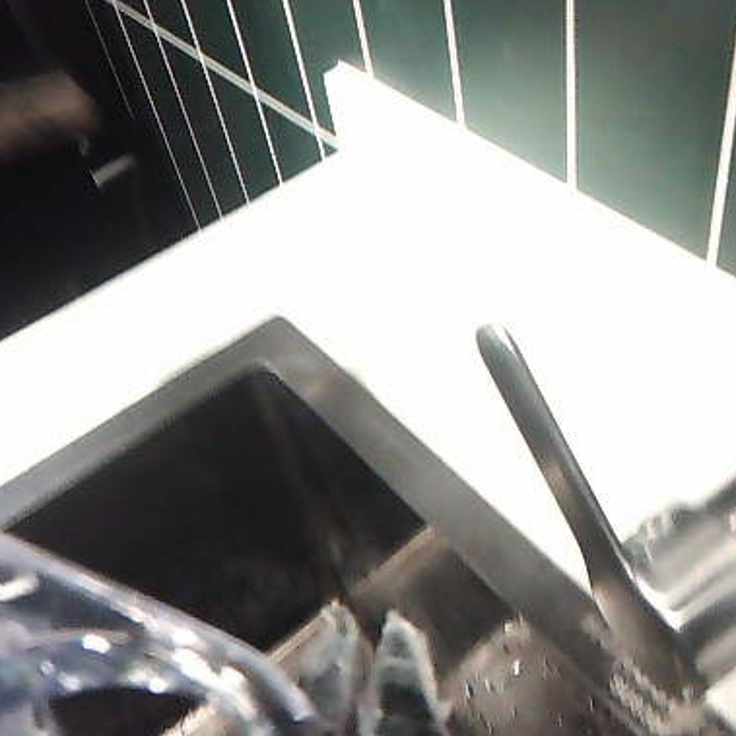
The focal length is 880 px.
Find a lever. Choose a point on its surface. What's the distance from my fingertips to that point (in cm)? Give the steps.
Where the fingertips would meet: at (367, 648), depth: about 9.6 cm
Lever: at (630, 602), depth: about 23.4 cm
Forward = object depth - fingertip depth = 23.4 - 9.6 = 13.8 cm
Right of the fingertips: about 5.6 cm
Down from the fingertips: about 4.2 cm
Distance = sqrt(forward^2 + right^2 + down^2) = sqrt(13.8^2 + 5.6^2 + 4.2^2) = 15.5 cm
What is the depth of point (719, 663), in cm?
23.3
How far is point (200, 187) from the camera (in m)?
0.890
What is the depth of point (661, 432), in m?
0.377
